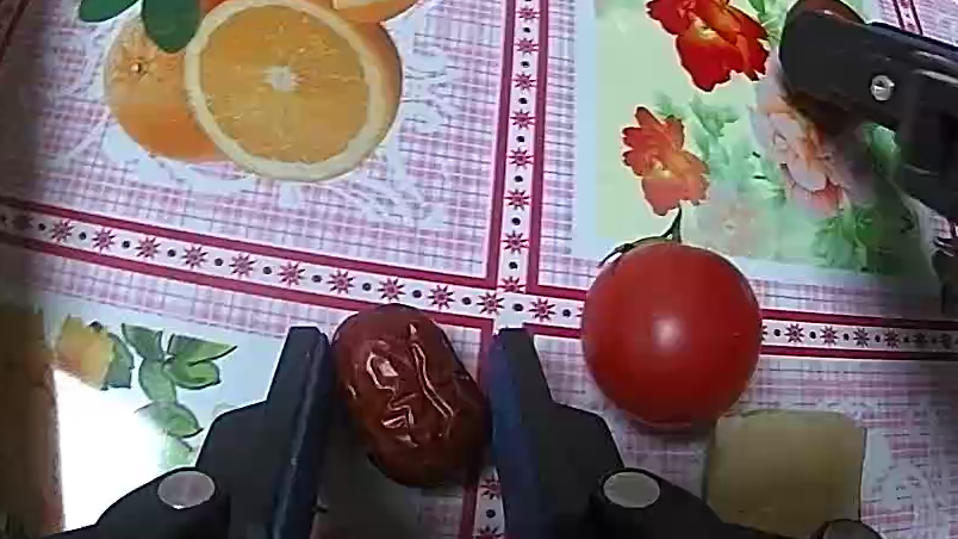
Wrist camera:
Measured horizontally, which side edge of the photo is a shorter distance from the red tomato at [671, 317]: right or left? Right
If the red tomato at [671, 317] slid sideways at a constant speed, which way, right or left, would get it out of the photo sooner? Right
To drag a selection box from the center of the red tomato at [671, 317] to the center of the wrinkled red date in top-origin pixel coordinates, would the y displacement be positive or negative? Positive
